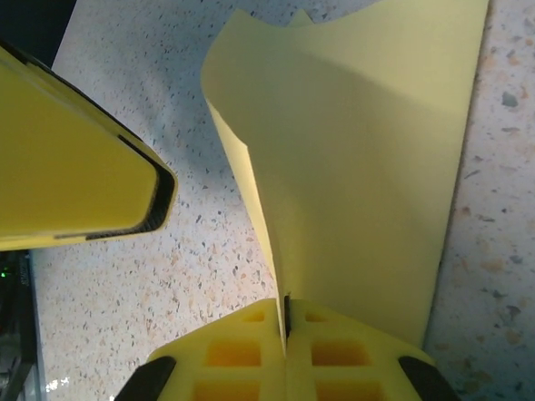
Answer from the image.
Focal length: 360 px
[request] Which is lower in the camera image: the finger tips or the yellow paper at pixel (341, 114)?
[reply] The finger tips.
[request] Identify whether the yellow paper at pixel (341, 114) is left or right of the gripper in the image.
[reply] Right.
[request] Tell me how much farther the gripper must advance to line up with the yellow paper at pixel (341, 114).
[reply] 4.3 centimeters.
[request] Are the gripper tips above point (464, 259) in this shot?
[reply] No.
